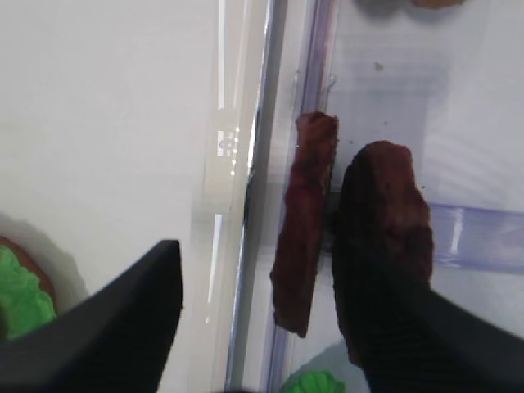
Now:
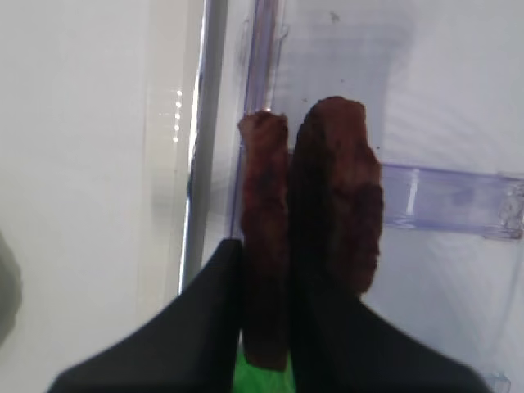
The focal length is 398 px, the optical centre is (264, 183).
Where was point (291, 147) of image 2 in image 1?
[337, 186]
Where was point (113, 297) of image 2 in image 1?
hidden
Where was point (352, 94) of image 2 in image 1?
[397, 137]
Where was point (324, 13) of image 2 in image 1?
[369, 63]
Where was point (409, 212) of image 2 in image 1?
[454, 251]
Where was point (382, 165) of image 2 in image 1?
[429, 206]
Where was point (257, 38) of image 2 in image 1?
[306, 87]
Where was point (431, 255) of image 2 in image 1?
[478, 294]
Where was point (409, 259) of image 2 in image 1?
[455, 299]
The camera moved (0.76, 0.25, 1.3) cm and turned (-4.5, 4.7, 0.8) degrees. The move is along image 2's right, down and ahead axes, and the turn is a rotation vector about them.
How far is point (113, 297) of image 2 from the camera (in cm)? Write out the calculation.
Same point in image 1: hidden, so can't triangulate
Depth ≈ 21.3 cm
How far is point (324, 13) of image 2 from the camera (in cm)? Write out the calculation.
Same point in image 1: (369, 63)
Lens distortion: small
Without the rotation = (369, 63) rotated by (4.5, -4.7, -0.8) degrees = (335, 29)
Disparity in y = 29 - 13 = 16 px
Pixels from centre = 29 - 183 = -154 px
Depth = (focal length · move down - pixels from centre · move ahead) / disparity = (398 · 0.25 - (-154) · 1.3) / 16 = (99.5 - (-200.2)) / 16 = 299.7 / 16 = 18.7 cm
